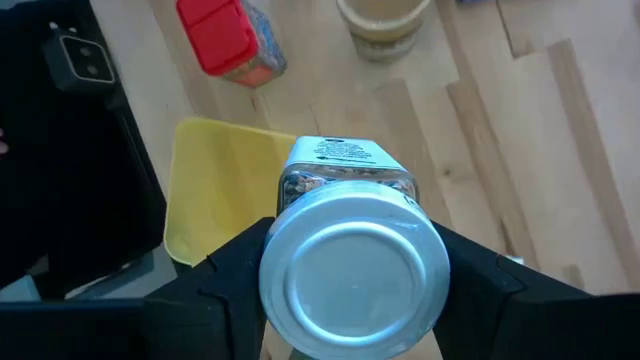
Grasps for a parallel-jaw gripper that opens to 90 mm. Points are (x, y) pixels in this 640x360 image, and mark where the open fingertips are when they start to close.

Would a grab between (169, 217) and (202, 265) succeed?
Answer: No

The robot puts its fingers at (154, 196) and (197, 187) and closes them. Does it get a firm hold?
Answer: Yes

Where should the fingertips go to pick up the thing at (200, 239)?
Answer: [[157, 206], [200, 209]]

